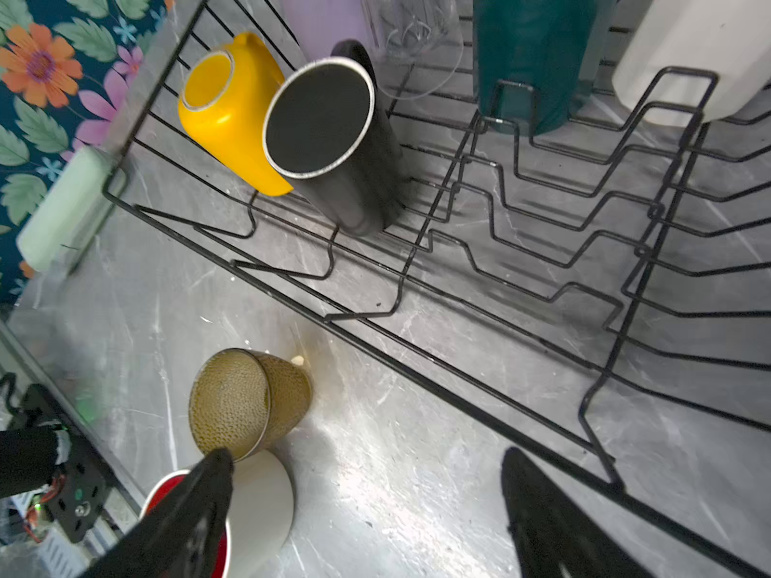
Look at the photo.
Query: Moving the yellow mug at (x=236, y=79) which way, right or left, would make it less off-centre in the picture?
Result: Right.
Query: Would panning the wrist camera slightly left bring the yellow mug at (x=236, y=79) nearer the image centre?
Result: Yes.
